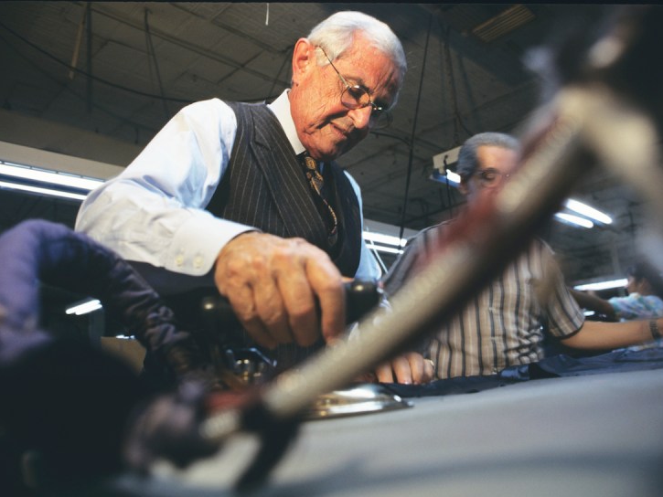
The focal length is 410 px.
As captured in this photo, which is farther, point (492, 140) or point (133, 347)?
point (133, 347)

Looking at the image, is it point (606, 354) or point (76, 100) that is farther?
point (76, 100)

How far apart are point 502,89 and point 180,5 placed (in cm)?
371

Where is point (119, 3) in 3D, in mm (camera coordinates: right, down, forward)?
(-1800, -2082, 3456)

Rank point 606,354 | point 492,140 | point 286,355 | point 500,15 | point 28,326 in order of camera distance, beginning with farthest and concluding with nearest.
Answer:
1. point 500,15
2. point 492,140
3. point 606,354
4. point 286,355
5. point 28,326

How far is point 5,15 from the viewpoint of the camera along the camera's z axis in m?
3.53

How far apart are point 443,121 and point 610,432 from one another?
5767mm

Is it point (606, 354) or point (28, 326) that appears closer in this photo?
point (28, 326)

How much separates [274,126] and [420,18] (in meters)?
3.34

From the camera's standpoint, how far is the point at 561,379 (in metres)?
1.10

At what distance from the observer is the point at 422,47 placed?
13.9 feet

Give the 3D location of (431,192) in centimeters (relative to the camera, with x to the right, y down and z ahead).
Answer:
(196, -111, 819)

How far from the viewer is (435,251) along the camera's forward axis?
22cm

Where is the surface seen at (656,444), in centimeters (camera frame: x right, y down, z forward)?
(28, 17, 37)

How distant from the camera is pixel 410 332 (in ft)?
0.69

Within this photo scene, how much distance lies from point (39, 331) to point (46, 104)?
5.69m

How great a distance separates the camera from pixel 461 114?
18.1 ft

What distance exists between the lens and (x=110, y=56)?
410 cm

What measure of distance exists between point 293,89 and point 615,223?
808cm

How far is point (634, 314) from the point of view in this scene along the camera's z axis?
9.01 ft

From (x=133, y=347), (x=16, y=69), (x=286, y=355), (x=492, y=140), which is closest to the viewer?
(x=286, y=355)

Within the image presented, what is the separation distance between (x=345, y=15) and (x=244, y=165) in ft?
2.35

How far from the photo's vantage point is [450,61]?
4224 millimetres
